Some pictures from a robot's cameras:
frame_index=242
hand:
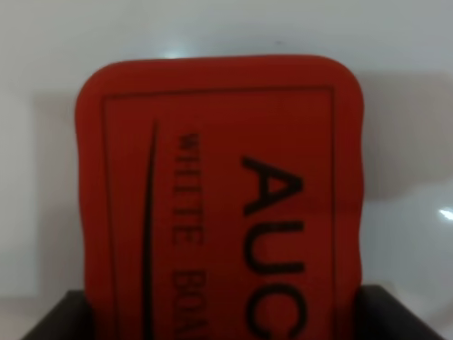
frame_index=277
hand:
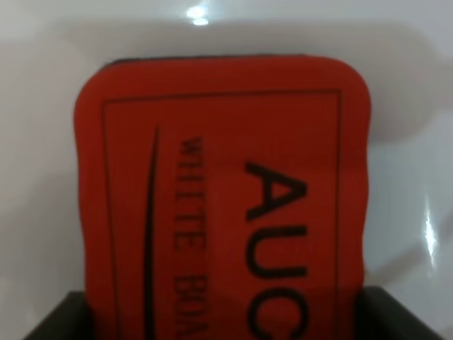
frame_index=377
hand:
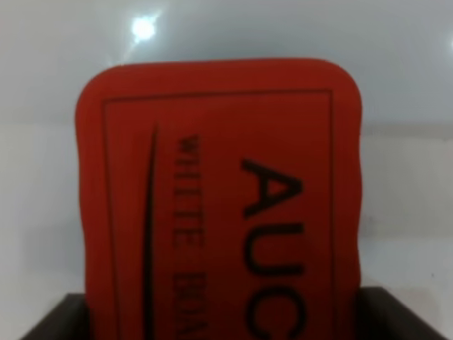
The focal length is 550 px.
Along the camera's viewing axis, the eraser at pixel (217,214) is 4 inches out.
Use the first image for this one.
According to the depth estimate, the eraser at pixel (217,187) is 4 inches from the camera.
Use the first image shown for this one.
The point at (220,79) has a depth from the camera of 4 inches.
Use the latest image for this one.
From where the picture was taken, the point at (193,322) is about 4 inches away.
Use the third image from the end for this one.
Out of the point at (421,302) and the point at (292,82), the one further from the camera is the point at (421,302).
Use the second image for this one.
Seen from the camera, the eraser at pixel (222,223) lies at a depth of 4 inches.
